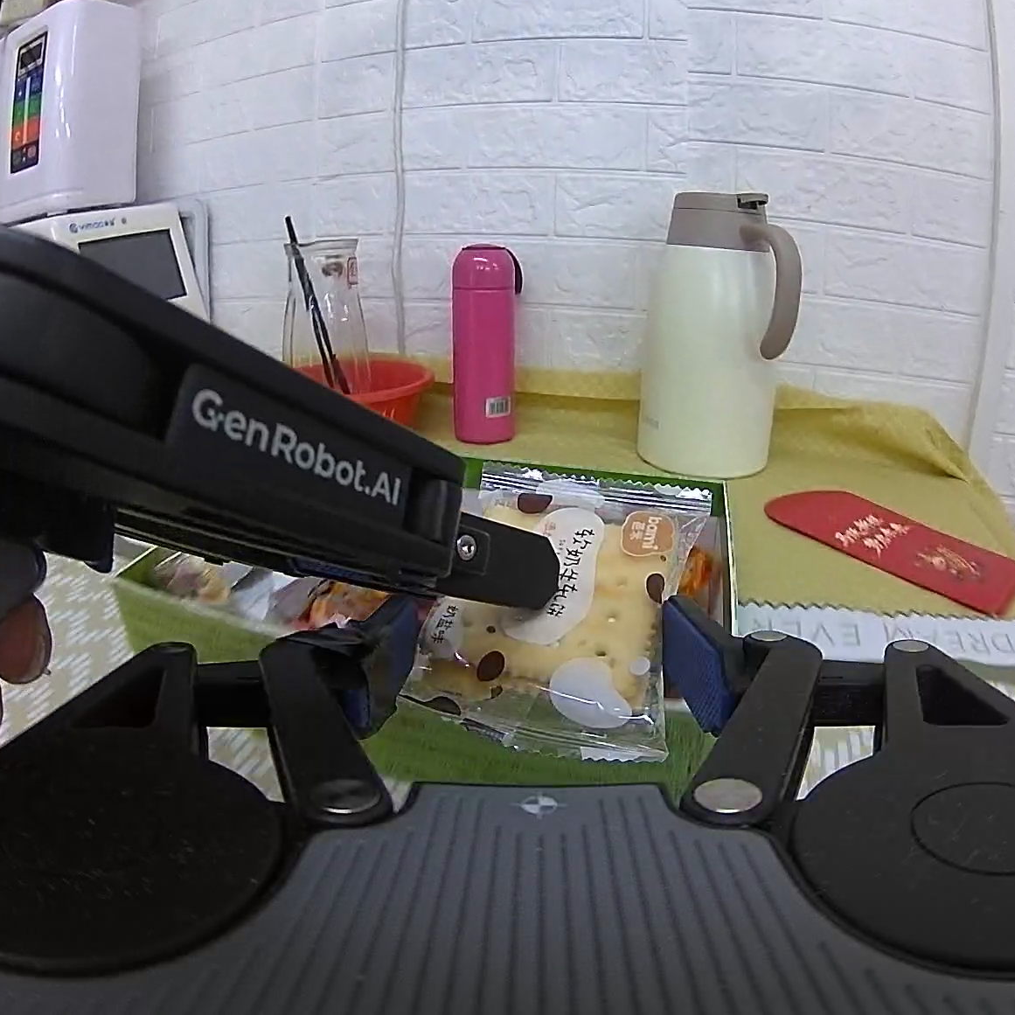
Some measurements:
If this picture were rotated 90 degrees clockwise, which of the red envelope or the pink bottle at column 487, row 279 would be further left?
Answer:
the red envelope
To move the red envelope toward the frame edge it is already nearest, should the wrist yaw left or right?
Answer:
left
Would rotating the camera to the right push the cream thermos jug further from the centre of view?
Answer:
no
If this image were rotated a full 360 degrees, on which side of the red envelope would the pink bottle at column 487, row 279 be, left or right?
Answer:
left
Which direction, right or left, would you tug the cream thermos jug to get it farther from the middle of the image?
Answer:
right
